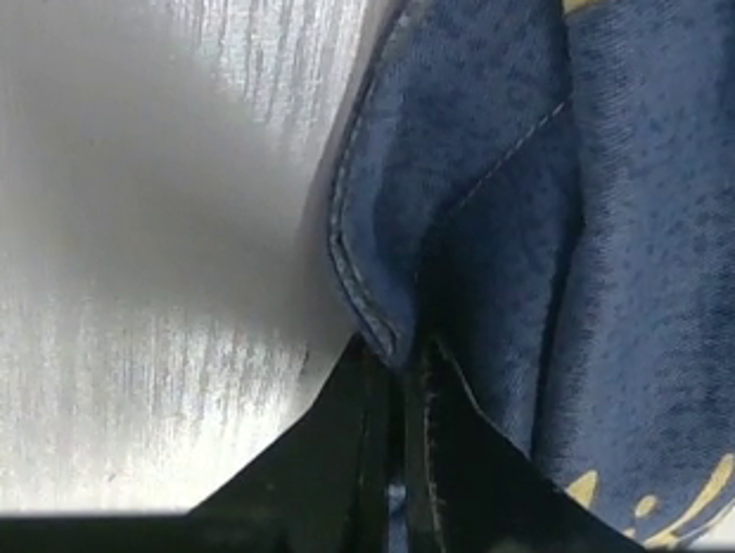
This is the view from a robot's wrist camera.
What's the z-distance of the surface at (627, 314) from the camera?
The distance between the lens and the surface at (627, 314) is 12.2 cm.
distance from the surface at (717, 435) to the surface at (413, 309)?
distance from the surface at (717, 435) to the surface at (413, 309) is roughly 5.1 cm
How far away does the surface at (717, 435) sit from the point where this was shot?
Seen from the camera, the surface at (717, 435) lies at a depth of 13.8 cm.
